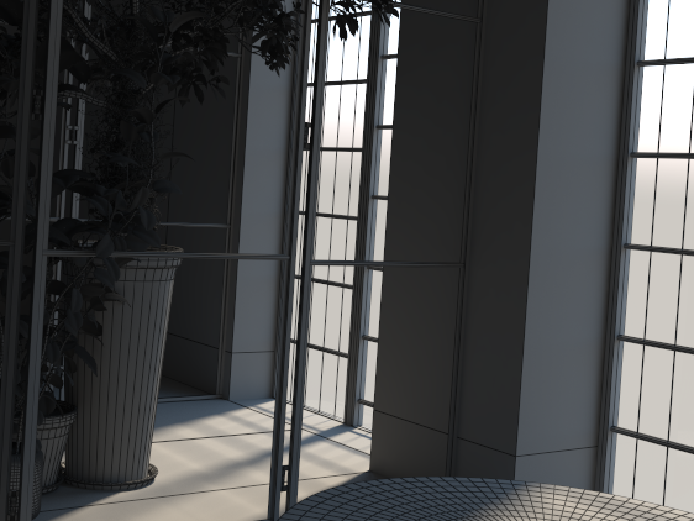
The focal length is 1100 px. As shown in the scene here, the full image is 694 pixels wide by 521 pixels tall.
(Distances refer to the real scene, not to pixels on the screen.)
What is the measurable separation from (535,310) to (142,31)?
7.05 ft

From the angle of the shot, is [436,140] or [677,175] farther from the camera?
[436,140]

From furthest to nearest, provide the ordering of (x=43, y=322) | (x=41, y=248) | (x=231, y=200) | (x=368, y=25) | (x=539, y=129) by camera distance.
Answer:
(x=231, y=200)
(x=368, y=25)
(x=539, y=129)
(x=43, y=322)
(x=41, y=248)

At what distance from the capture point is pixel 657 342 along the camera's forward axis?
16.3 ft

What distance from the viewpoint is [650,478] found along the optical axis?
502 cm

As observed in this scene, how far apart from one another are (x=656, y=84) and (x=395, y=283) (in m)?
1.57

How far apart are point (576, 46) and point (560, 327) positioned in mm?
1257

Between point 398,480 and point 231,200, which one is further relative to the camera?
point 231,200

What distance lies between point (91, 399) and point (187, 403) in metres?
2.08

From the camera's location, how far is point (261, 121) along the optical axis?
7.12m

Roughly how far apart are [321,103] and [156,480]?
198 centimetres

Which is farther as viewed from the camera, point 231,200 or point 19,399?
point 231,200

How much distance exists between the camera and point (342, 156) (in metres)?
6.84

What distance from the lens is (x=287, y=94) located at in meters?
7.22

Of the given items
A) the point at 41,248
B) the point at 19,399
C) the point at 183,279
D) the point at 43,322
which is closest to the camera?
the point at 41,248

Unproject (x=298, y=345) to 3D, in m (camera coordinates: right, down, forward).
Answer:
(-0.21, 0.35, 4.59)

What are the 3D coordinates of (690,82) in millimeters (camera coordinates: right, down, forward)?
(1506, -785, 4857)

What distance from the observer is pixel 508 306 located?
4.93 meters

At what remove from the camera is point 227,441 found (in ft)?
19.9

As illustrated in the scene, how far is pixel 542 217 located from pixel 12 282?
230cm

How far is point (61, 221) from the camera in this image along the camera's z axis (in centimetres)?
487

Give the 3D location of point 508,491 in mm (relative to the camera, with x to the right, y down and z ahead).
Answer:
(581, 836, 4046)

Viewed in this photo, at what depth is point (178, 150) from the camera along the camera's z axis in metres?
7.77
